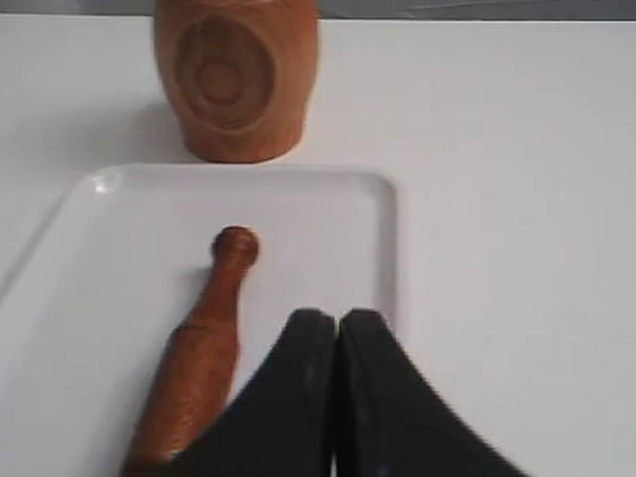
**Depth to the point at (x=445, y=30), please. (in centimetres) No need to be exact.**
It's about 72 cm away.

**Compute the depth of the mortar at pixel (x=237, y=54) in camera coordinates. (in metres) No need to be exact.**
I'd say 0.48 m.

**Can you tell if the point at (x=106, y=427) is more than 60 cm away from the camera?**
no

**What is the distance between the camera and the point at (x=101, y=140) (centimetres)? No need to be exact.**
It's roughly 56 cm from the lens.

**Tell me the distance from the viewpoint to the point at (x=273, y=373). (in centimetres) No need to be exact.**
Depth: 10 cm.

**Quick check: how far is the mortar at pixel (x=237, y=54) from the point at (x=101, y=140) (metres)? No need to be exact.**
My estimate is 0.14 m.

